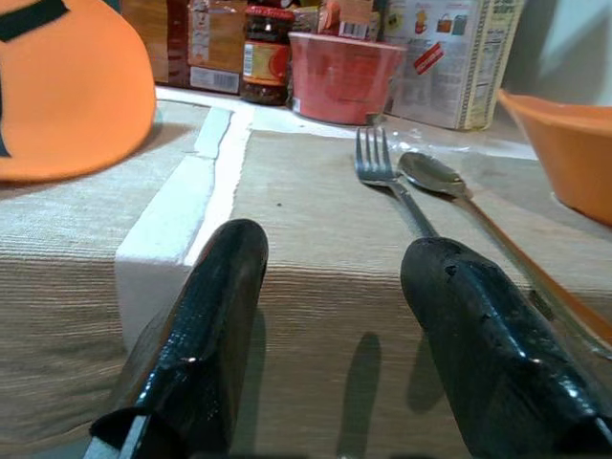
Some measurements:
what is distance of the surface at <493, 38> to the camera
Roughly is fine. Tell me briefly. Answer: Relative to the camera, the surface at <493, 38> sits at a depth of 45 centimetres.
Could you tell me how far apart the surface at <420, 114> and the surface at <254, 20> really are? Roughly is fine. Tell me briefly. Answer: The distance from the surface at <420, 114> to the surface at <254, 20> is 24 centimetres.
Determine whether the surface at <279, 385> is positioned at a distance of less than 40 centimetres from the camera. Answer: Yes.
